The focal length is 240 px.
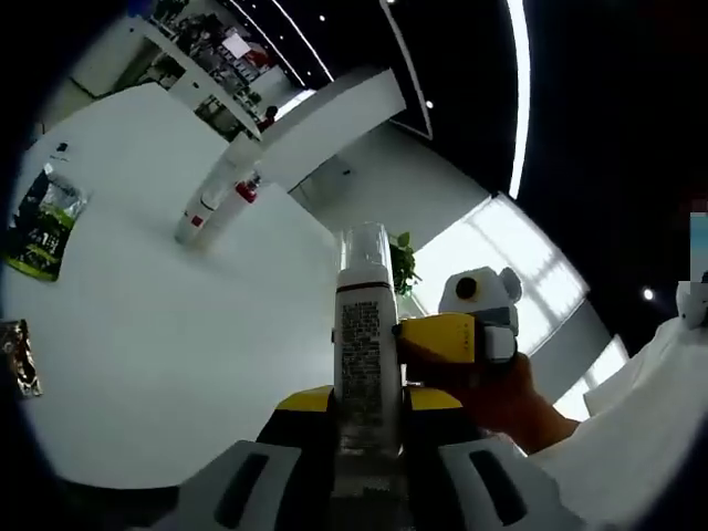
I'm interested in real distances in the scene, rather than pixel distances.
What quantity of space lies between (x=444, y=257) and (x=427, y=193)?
89.1 centimetres

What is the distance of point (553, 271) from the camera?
6.551 ft

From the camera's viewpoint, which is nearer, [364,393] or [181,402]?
[364,393]

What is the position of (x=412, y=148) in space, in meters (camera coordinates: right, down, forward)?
(0.702, -1.968, 3.053)

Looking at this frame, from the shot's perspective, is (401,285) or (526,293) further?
(526,293)

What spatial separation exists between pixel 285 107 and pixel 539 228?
6031 mm

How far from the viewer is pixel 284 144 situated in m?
2.242

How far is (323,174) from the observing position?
3.373 metres

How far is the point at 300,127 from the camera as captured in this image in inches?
85.22

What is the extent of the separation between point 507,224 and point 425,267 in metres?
1.153

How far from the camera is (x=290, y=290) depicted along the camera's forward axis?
0.525 meters

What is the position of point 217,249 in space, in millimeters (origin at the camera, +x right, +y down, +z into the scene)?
(-267, -56, 360)

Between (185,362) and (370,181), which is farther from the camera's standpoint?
(370,181)

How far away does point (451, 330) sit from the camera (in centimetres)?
10.5

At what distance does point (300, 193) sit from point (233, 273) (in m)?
3.422

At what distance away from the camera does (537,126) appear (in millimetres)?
1395

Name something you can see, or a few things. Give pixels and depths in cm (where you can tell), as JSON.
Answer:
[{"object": "white wall", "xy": [332, 127], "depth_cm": 234.5}, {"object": "green poster", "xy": [42, 221]}, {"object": "white bottle", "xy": [366, 349], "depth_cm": 9.8}, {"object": "leafy plant", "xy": [401, 261], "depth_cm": 116.0}]

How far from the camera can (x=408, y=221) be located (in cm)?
273.7
